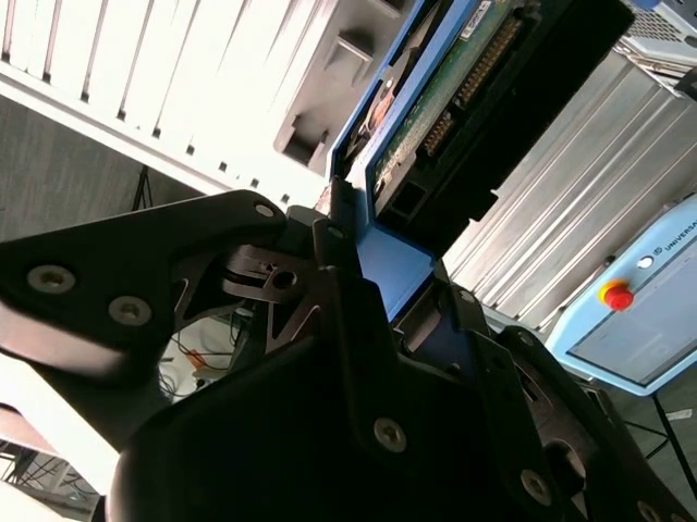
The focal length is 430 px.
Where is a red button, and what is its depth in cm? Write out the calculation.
Location: (618, 296)
Endpoints: (609, 288), (627, 307)
Span in pixels = sqrt((627 - 609)^2 + (307 - 288)^2) = 26 px
True span ≈ 3.0 cm
Distance from the camera = focal length * true span / span in pixels = 430 * 3.0 / 26 = 49.6 cm
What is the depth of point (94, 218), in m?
1.405
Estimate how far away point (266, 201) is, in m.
0.112
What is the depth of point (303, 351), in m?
0.080
